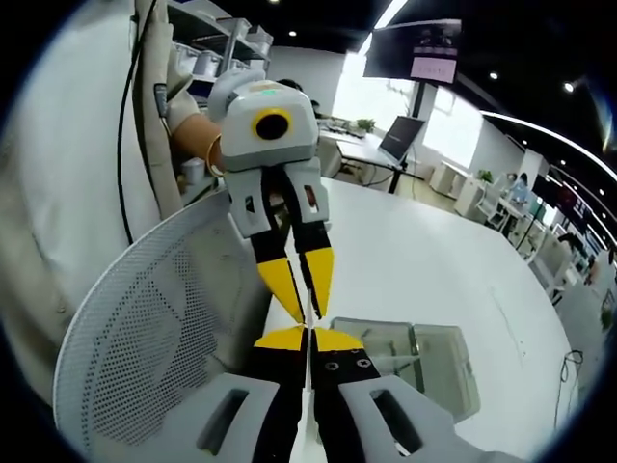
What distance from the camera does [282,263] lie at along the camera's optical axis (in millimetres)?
135

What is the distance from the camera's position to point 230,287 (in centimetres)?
24.9

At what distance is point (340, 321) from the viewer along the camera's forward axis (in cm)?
23.2

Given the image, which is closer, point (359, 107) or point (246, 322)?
point (246, 322)

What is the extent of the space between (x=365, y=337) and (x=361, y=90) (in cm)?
489.5

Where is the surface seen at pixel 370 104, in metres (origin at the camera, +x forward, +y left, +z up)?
(3.733, -1.378, 2.951)

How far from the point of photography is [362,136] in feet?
9.108

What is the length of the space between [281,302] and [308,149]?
11.7cm

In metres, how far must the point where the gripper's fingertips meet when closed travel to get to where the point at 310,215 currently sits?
0.082

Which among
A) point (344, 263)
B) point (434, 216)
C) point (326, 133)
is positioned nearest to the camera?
point (344, 263)

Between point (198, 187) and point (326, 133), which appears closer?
point (198, 187)

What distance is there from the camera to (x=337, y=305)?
30.4 cm

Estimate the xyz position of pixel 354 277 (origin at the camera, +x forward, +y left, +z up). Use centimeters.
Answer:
(36.2, -8.3, -7.5)

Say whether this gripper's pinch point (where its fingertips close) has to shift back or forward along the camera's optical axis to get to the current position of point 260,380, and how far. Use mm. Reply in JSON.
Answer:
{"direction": "back", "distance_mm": 70}

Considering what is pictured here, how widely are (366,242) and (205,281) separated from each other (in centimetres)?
35.7

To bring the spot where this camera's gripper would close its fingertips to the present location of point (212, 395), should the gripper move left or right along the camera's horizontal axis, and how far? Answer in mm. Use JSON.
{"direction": "left", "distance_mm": 34}

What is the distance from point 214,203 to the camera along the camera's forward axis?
226mm

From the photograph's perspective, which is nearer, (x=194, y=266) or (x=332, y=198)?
(x=194, y=266)

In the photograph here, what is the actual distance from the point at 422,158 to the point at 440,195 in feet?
3.359

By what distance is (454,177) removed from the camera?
3.607 metres

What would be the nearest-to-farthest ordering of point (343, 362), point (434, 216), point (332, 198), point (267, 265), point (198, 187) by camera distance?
1. point (343, 362)
2. point (267, 265)
3. point (332, 198)
4. point (434, 216)
5. point (198, 187)

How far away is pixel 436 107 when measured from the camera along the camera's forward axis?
343.7 centimetres

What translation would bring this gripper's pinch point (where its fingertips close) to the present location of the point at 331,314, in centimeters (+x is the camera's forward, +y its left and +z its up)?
(16.2, -2.9, -5.5)

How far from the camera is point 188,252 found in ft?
0.633

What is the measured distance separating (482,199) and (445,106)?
2.641m

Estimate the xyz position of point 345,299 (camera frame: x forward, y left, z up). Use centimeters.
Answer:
(31.7, -5.9, -10.2)

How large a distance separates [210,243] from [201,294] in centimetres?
6.2
